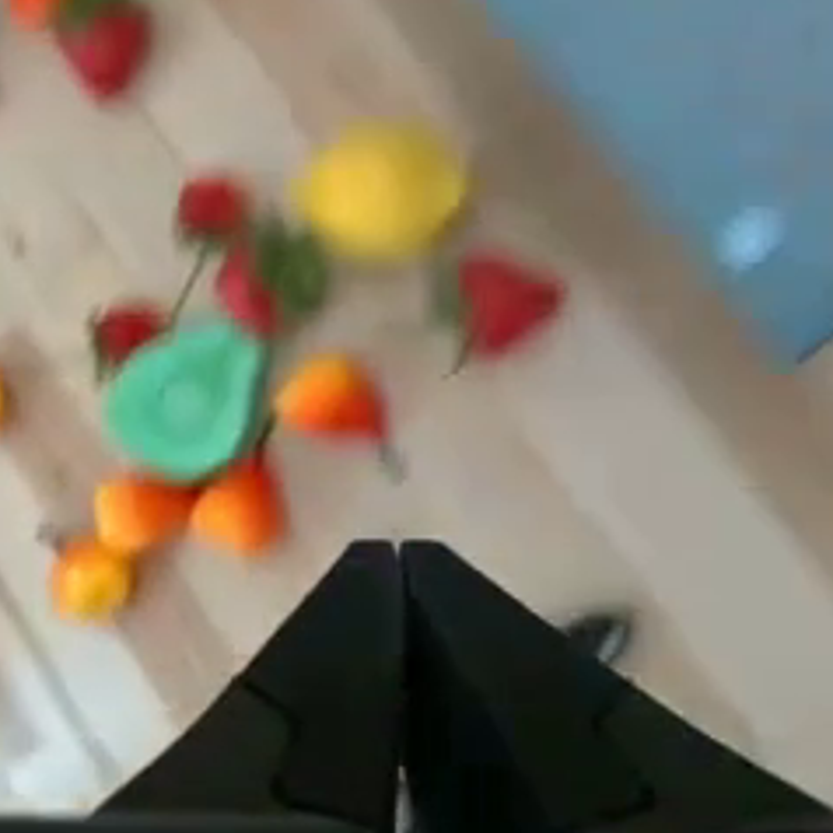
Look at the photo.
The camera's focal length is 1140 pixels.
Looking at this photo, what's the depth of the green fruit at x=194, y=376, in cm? Approximately 39.2 cm.
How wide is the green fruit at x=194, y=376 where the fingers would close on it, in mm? Approximately 52 mm.
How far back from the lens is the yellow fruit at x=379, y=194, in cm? Approximately 34.4 cm.
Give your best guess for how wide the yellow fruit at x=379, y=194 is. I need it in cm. Approximately 4.7 cm.
